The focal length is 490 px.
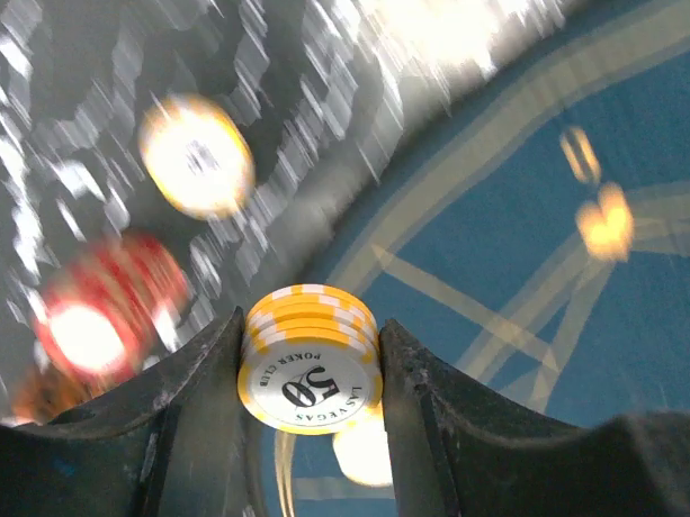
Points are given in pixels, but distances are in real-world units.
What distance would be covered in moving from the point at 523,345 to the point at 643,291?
0.058 m

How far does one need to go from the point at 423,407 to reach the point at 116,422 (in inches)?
1.90

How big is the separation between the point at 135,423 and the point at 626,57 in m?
0.197

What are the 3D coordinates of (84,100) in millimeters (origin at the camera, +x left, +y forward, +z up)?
(100, 181, 61)

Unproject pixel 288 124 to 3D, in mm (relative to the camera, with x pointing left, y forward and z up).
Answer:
(22, 190, 53)

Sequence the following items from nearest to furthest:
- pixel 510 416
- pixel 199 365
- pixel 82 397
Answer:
pixel 510 416
pixel 199 365
pixel 82 397

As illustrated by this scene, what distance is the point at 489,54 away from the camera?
181 millimetres

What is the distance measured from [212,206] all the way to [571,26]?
147 millimetres

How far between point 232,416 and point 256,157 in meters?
0.108

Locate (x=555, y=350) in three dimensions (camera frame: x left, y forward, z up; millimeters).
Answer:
(-103, 244, -45)

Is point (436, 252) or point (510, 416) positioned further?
point (436, 252)

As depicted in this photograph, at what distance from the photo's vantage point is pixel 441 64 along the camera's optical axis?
182mm

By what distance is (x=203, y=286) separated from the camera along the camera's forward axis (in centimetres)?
22.3

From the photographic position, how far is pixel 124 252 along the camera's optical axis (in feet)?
0.651

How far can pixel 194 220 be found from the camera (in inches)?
8.17

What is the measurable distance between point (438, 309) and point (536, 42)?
117mm

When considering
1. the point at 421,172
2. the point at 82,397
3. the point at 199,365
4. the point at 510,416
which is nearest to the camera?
the point at 510,416

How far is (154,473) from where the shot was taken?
0.069 m

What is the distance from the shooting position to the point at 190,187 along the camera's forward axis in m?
0.182

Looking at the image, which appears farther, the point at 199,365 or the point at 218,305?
the point at 218,305

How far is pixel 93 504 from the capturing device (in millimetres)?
55

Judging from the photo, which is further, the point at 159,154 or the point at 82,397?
the point at 82,397

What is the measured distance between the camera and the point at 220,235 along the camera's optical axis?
0.211 metres
